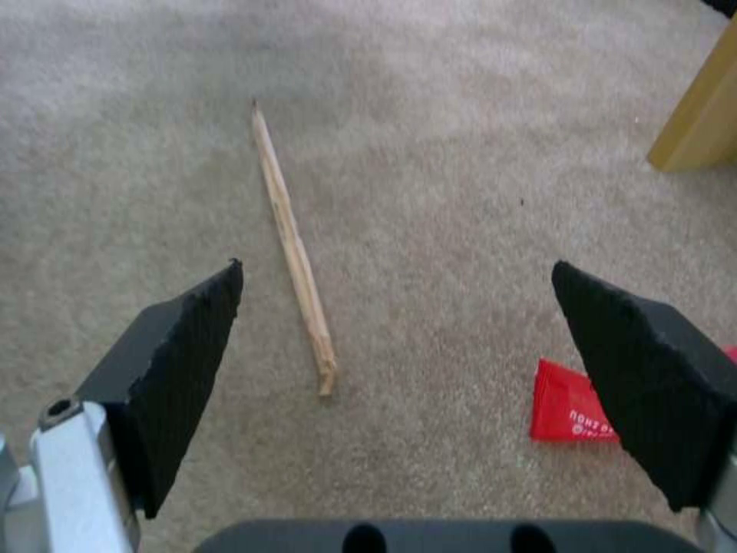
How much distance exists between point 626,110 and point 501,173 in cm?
28.5

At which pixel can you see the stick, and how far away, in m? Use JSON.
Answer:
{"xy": [292, 245], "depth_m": 0.298}

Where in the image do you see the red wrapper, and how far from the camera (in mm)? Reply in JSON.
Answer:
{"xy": [567, 412], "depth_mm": 250}

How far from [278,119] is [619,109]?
1.606 ft

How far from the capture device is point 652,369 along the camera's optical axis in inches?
3.36

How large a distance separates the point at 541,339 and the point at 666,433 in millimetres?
231

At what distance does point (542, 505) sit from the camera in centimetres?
23.4

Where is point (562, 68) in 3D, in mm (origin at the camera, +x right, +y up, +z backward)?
(306, 243, -588)

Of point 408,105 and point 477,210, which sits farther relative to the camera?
point 408,105

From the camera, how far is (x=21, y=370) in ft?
0.754

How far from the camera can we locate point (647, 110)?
21.90 inches

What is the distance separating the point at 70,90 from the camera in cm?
37.8

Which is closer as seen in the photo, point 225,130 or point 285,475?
point 285,475

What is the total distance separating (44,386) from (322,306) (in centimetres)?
17.5

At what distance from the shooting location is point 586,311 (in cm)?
10.9

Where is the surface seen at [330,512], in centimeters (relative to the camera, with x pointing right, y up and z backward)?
(-2.2, -10.3, -21.6)

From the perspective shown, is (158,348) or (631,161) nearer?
(158,348)

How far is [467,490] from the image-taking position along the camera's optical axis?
0.765ft

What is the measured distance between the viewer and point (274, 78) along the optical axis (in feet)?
1.450
